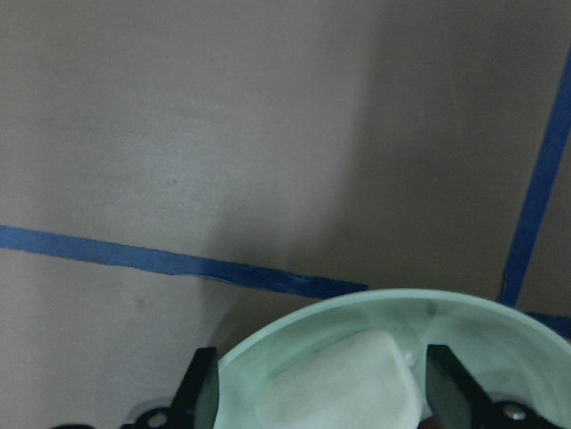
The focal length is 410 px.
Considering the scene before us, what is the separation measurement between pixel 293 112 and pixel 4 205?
0.12 m

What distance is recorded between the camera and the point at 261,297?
0.591 ft

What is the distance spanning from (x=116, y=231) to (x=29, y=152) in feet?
0.15

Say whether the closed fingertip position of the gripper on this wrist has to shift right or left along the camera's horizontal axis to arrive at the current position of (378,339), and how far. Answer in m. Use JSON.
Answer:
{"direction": "right", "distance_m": 0.024}

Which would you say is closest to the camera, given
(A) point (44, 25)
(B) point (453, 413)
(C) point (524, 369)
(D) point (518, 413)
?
(D) point (518, 413)

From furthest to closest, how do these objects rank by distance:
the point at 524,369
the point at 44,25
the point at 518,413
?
the point at 524,369, the point at 44,25, the point at 518,413

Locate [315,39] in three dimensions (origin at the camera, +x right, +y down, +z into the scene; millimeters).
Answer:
(11, -67, 158)

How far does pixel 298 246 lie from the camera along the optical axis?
176mm

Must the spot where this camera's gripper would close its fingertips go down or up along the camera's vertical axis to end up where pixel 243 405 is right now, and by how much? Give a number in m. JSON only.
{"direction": "down", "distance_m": 0.024}

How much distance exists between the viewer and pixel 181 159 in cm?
16.8

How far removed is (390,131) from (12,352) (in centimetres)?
19.1

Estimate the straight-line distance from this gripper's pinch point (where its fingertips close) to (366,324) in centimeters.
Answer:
2.6

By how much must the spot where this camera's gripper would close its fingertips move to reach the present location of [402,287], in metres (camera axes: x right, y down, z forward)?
(0.038, -0.026, 0.020)

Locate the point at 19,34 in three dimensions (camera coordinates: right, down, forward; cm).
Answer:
(-10.2, -6.9, 15.6)

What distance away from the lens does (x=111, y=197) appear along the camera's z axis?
0.17m

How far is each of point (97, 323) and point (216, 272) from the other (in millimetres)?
58

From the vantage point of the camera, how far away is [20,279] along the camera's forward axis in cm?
17.8

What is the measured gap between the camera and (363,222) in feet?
0.57

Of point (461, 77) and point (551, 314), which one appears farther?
point (551, 314)

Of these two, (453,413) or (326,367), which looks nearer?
(453,413)

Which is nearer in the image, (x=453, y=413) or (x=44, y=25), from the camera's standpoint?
(x=453, y=413)

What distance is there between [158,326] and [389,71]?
145mm

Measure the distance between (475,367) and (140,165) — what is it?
16.7 cm

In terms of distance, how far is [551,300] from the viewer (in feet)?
0.60

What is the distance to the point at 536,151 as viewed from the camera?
0.553ft

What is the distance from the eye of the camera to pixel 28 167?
167 millimetres

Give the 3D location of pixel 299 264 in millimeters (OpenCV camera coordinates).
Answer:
(5, 21, 177)
